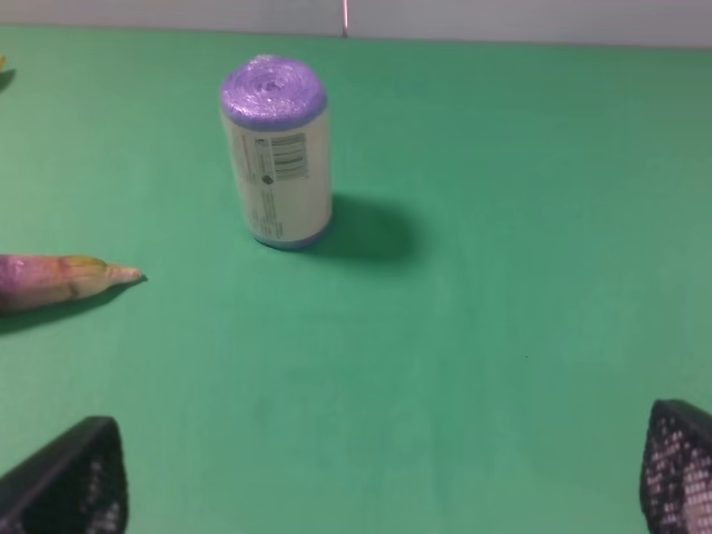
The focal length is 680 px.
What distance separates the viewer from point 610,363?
1.383 ft

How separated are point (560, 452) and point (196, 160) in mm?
346

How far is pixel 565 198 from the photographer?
516 mm

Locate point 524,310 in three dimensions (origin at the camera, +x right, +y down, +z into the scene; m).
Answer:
(0.110, 0.028, 0.447)

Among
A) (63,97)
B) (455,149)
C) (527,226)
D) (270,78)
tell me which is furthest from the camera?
(63,97)

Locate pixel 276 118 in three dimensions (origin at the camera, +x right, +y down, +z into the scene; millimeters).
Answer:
(-47, -87, 394)

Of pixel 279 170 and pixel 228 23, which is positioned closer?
pixel 279 170

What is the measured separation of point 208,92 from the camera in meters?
0.602

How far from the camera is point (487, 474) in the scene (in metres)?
0.376

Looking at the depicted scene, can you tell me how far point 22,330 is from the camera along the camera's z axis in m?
0.438

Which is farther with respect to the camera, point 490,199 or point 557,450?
point 490,199

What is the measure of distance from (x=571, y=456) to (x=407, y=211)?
209 mm

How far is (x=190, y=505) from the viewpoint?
1.199 feet

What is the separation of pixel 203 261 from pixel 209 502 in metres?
0.171

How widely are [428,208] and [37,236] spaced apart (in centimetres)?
28.4

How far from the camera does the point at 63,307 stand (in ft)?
1.474

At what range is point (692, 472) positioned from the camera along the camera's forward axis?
0.323ft

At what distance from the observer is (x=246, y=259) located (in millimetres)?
475

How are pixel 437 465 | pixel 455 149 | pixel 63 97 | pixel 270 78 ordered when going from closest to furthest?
pixel 437 465, pixel 270 78, pixel 455 149, pixel 63 97

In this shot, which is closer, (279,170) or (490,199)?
(279,170)

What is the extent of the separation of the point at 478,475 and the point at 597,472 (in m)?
0.066

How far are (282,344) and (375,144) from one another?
20.7 centimetres

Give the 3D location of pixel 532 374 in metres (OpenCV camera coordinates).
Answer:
(0.107, 0.065, 0.416)
